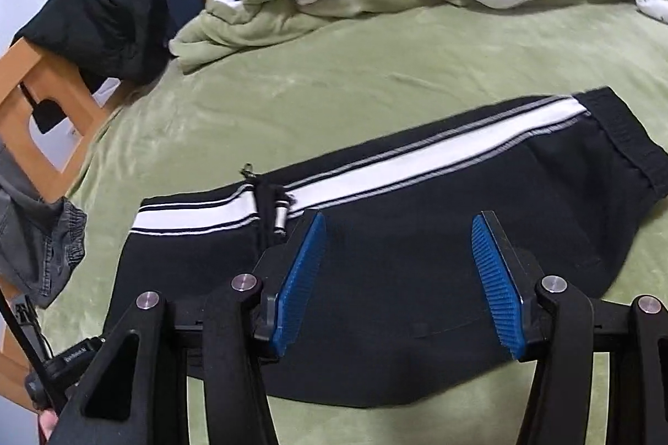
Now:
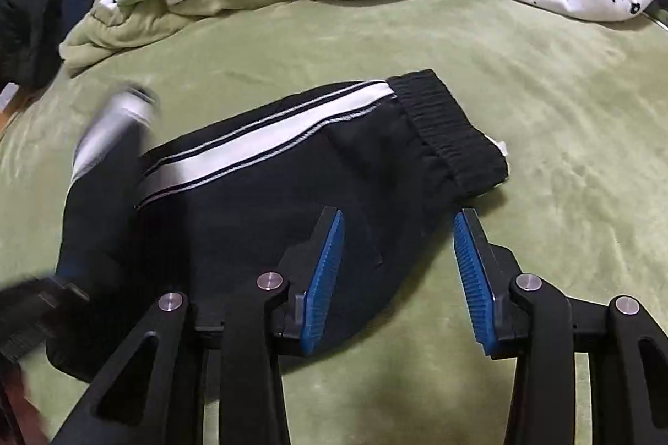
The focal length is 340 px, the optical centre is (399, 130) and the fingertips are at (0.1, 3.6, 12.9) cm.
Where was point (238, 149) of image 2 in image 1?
[437, 155]
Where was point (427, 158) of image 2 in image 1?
[630, 170]
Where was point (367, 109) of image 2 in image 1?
[565, 124]
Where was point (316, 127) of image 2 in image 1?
[518, 138]
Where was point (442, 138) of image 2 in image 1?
[636, 152]
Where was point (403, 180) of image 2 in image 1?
[606, 189]
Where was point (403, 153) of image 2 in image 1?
[607, 165]
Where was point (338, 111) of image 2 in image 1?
[538, 124]
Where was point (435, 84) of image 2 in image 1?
[617, 103]
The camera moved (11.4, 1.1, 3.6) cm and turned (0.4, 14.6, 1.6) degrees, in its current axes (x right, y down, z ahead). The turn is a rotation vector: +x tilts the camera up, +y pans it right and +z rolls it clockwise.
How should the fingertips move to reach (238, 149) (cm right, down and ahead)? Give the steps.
Match in image 1: (437, 155)
Lens distortion: too large to triangulate
Depth by eye ~ 31.9 cm
Right of the camera ~ -16.4 cm
Down from the camera ~ 1.9 cm
Offset = (right, down, depth) - fingertips = (-16.4, 1.9, 31.9) - (0.1, 3.6, 12.9) = (-16.5, -1.7, 19.0) cm
Between the fingers? no
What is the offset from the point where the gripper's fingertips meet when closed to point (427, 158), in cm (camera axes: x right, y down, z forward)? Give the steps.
Match in image 1: (630, 170)
Lens distortion: too large to triangulate
Depth by eye ~ 25.8 cm
Right of the camera = (x - centre x) * depth / focal length = (427 - 399) * 25.8 / 340 = 2.1 cm
Down from the camera = (y - centre y) * depth / focal length = (158 - 130) * 25.8 / 340 = 2.1 cm
Offset = (right, down, depth) - fingertips = (2.1, 2.1, 25.8) - (0.1, 3.6, 12.9) = (2.0, -1.5, 12.9) cm
Between the fingers? no
